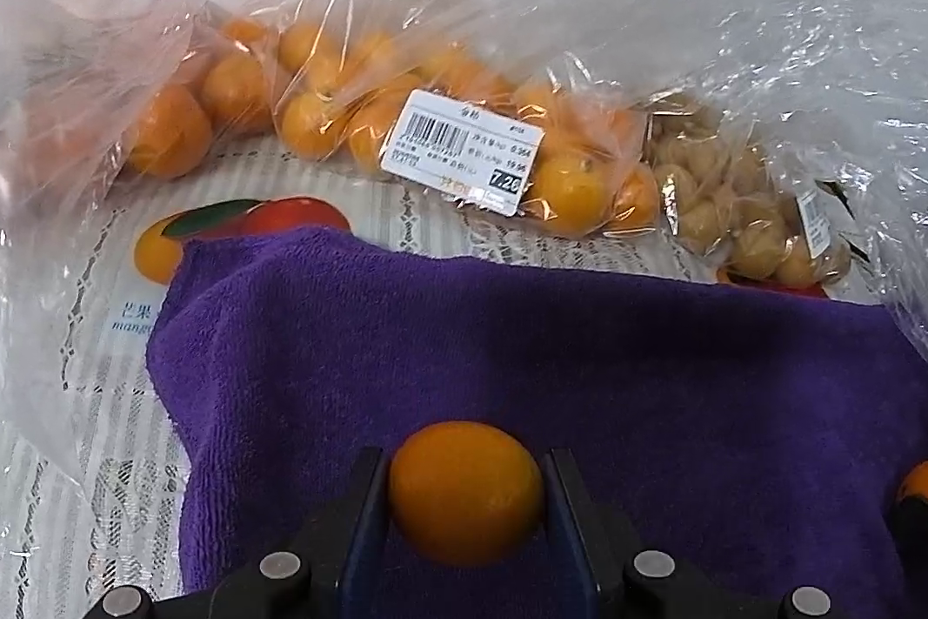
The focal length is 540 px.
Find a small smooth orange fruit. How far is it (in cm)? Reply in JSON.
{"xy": [467, 490], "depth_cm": 10.0}
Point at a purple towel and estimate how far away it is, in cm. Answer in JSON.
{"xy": [561, 351], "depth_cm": 16.7}
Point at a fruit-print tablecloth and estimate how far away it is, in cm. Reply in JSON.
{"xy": [65, 351], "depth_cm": 14.7}
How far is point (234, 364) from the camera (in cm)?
12.4
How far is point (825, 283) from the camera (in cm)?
22.7
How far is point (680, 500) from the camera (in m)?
0.160
